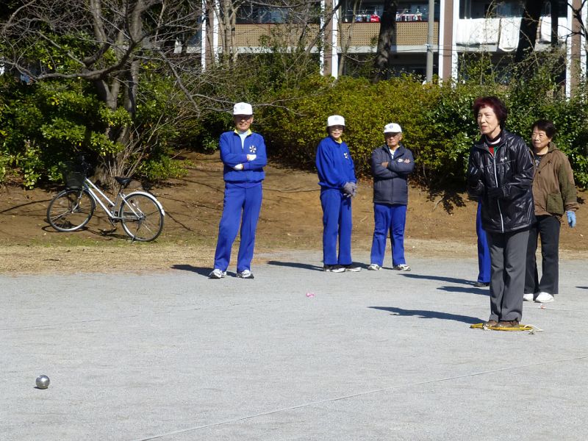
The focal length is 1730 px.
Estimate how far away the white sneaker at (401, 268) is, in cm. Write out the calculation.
Opposite edges: (393, 267), (410, 267)
Actual size across the view ~ 18.3 cm
Apparent size = 410 - 393 = 17 px
Distance from the camera = focal length * actual size / apparent size = 1730 * 18.3 / 17 = 1862.3 cm
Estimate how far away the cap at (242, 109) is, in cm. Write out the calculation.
Opposite edges: (232, 109), (252, 109)
Actual size across the view ~ 19.5 cm
Apparent size = 252 - 232 = 20 px
Distance from the camera = focal length * actual size / apparent size = 1730 * 19.5 / 20 = 1686.8 cm
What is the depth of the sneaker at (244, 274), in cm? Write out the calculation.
Opposite edges: (236, 274), (253, 275)
Actual size across the view ~ 17.4 cm
Apparent size = sqrt((253 - 236)**2 + (275 - 274)**2) = 17 px
Distance from the camera = focal length * actual size / apparent size = 1730 * 17.4 / 17 = 1770.7 cm
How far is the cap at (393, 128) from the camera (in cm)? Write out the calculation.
Opposite edges: (383, 130), (401, 129)
Actual size across the view ~ 19.6 cm
Apparent size = sqrt((401 - 383)**2 + (130 - 129)**2) = 18 px
Distance from the camera = focal length * actual size / apparent size = 1730 * 19.6 / 18 = 1883.8 cm
